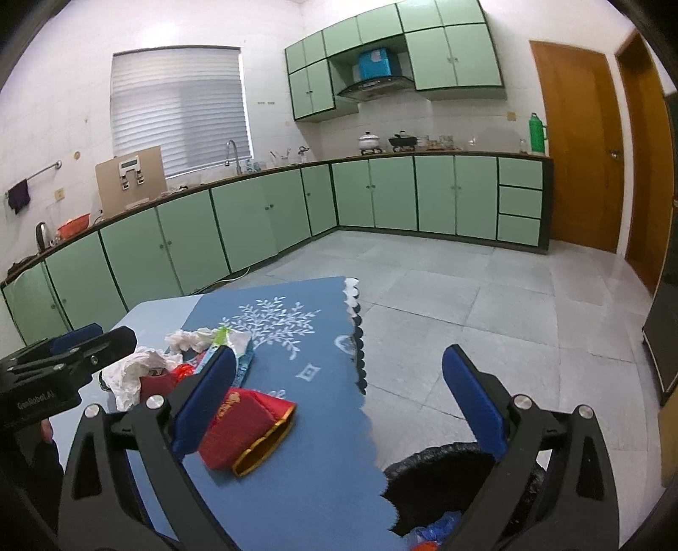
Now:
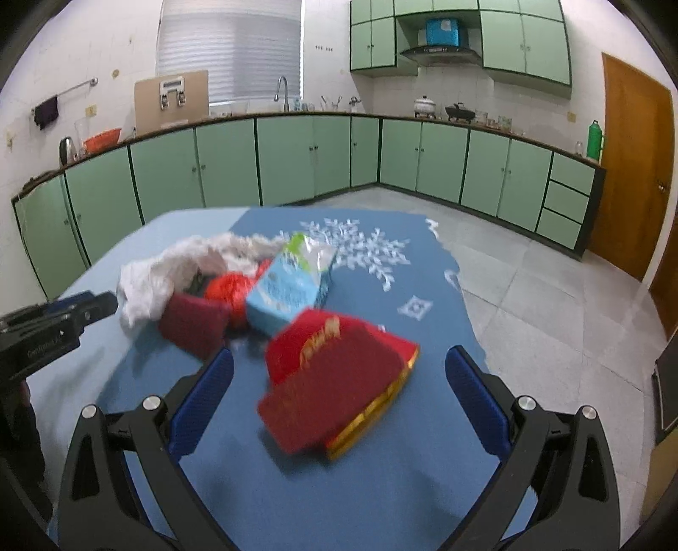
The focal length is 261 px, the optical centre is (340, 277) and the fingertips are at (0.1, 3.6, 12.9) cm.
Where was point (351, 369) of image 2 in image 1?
[241, 423]
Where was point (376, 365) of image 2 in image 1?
[254, 419]
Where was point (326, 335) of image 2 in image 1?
[231, 403]
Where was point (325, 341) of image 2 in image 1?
[230, 406]
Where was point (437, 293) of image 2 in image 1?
[326, 358]
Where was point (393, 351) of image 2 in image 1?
[268, 411]
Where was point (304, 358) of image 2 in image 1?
[219, 416]
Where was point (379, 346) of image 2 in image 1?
[259, 408]
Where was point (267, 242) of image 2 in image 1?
[208, 333]
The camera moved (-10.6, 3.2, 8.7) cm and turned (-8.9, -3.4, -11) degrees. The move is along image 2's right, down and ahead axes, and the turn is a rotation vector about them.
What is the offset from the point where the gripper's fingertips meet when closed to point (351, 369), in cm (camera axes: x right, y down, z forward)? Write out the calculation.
In image 1: (241, 423)
Lens distortion: too large to triangulate
Estimated depth ≈ 13.4 cm
Right of the camera ≈ 0.6 cm
Down from the camera ≈ 5.0 cm
From the fingertips = (right, down, depth) - fingertips = (0.6, 5.0, 13.4) - (0.1, 3.6, 12.9) = (0.5, 1.4, 0.5) cm
Between the fingers? maybe
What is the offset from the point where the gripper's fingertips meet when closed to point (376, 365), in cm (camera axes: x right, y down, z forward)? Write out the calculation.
In image 1: (254, 419)
Lens distortion: too large to triangulate
Estimated depth ≈ 13.5 cm
Right of the camera ≈ 2.0 cm
Down from the camera ≈ 4.8 cm
From the fingertips = (right, down, depth) - fingertips = (2.0, 4.8, 13.5) - (0.1, 3.6, 12.9) = (1.9, 1.2, 0.6) cm
Between the fingers? maybe
